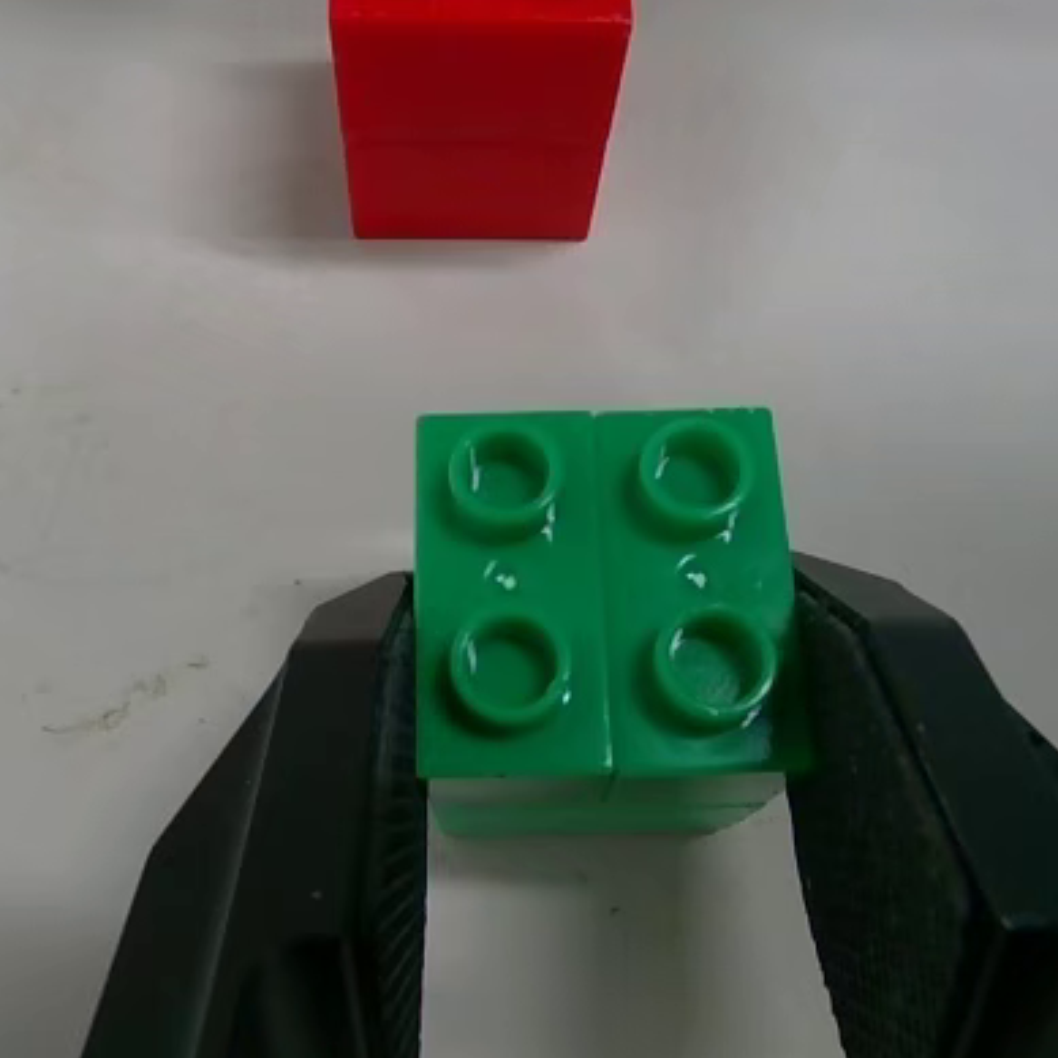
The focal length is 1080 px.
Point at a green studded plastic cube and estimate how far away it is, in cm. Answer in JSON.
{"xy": [602, 618], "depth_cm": 9.0}
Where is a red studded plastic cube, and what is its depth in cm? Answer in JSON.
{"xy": [477, 58], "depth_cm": 10.9}
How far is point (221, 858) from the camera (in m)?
0.068
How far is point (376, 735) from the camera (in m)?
0.076
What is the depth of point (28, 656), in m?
0.116
